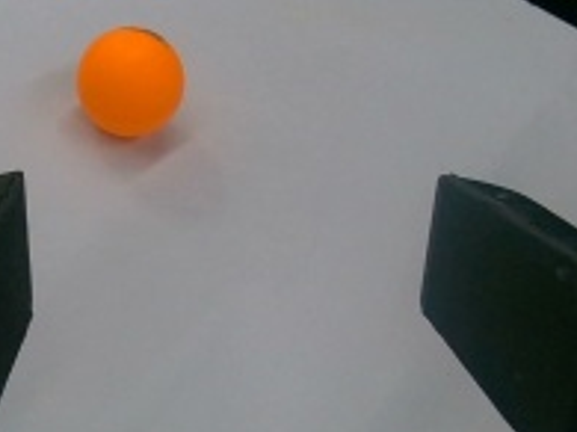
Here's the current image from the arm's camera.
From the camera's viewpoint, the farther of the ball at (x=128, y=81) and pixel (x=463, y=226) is the ball at (x=128, y=81).
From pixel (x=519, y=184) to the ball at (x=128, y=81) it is 0.182 m.
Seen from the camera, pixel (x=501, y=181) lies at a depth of 0.306 m.
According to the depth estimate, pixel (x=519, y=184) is 0.309 m from the camera.
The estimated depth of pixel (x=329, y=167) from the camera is 0.274 m.
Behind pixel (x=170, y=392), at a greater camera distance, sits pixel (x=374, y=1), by 0.178 m.
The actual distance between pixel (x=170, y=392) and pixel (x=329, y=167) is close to 0.123 m.
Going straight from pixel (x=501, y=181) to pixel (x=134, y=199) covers 0.167 m.
